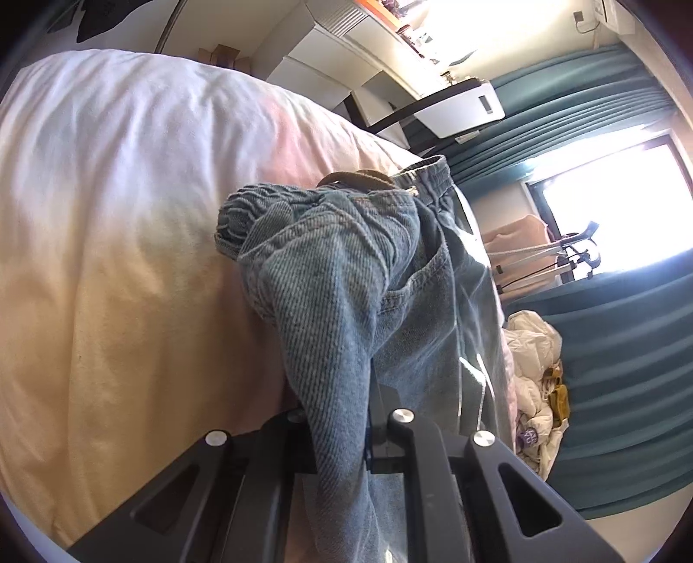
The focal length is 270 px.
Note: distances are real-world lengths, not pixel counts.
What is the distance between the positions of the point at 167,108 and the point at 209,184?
8.2cm

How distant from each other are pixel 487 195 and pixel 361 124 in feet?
3.068

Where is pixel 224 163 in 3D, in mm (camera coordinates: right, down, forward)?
(-84, -92, 155)

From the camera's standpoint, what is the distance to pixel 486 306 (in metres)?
0.372

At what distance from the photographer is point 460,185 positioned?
54.12 inches

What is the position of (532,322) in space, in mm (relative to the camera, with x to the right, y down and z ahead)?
(815, 120, 939)

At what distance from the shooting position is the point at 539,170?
1.128m

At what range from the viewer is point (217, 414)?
12.0 cm

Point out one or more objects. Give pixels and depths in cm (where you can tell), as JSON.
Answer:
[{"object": "bright window", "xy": [615, 208]}, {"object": "pale pink bed cover", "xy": [130, 217], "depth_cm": 10.4}, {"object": "brown belt", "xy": [360, 178]}, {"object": "teal curtain", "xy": [628, 368]}]

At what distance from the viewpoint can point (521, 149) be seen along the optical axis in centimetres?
109.6

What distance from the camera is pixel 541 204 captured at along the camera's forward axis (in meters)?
1.236

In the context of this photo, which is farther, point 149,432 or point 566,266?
point 566,266

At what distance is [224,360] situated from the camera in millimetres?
131

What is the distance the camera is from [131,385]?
0.300 ft

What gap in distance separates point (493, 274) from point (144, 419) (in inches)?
57.37

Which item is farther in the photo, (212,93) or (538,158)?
(538,158)

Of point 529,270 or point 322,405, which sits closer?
point 322,405

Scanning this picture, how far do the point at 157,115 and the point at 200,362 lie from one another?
17.3cm
